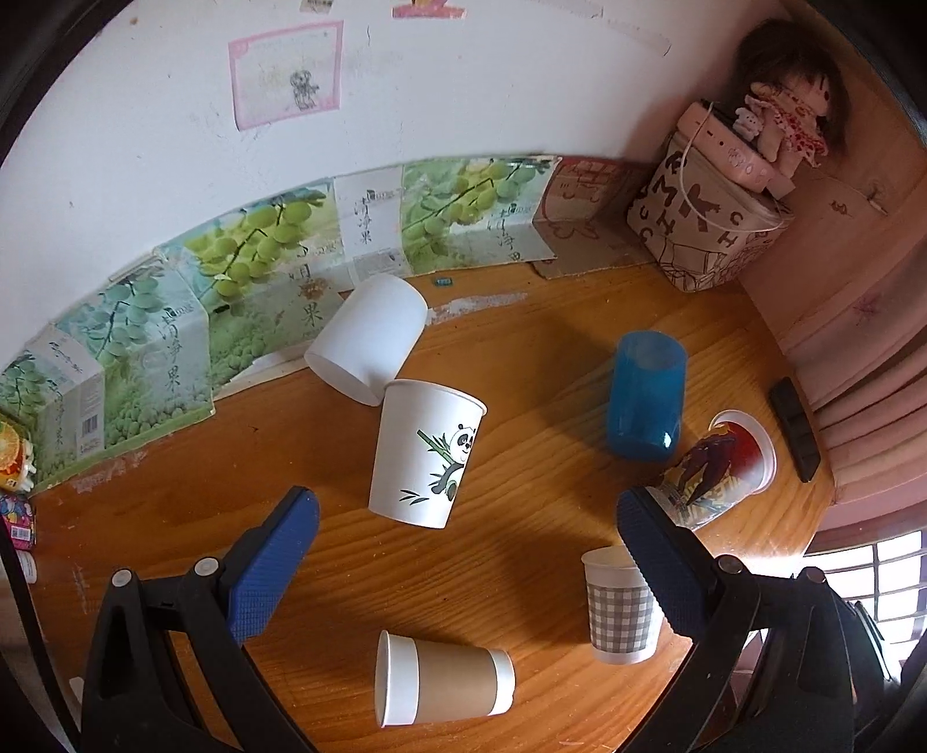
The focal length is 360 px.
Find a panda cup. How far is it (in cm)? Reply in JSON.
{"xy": [429, 424], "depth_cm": 20.7}
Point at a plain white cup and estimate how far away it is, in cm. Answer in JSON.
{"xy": [362, 348], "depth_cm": 23.2}
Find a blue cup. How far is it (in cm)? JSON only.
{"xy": [648, 385], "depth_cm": 25.8}
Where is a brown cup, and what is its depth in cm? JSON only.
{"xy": [729, 466], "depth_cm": 22.2}
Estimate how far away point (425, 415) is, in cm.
20.7
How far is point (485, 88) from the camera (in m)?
0.20
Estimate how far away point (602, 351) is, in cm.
32.7
